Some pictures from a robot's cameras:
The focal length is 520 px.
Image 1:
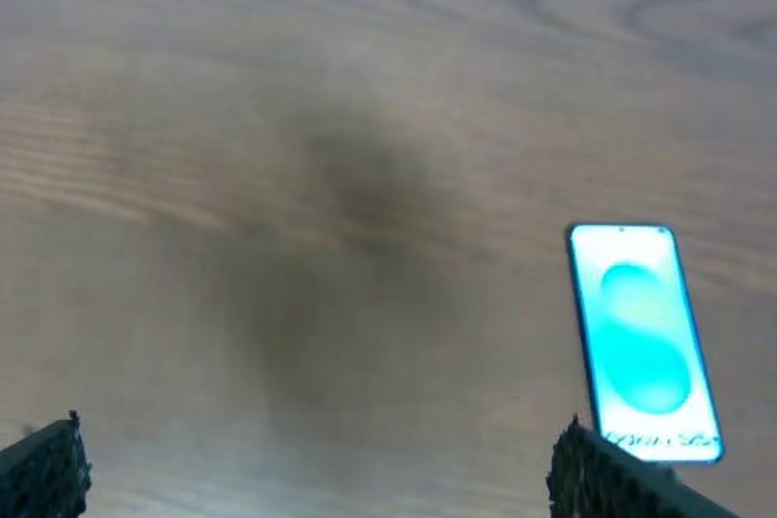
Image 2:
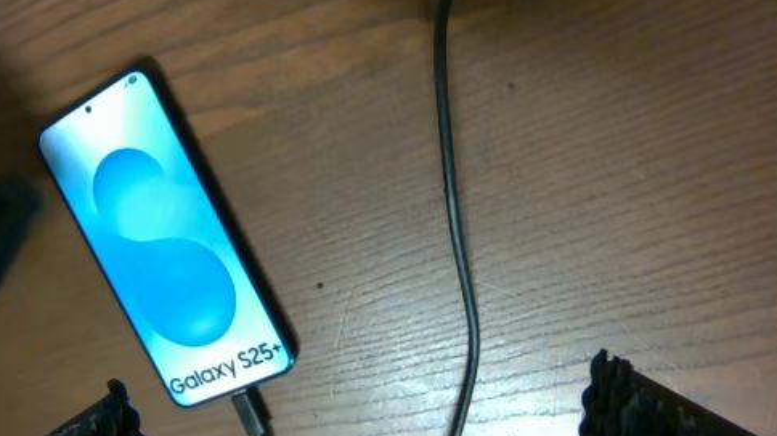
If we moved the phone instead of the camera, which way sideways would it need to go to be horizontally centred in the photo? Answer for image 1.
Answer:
left
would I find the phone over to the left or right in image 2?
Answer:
left
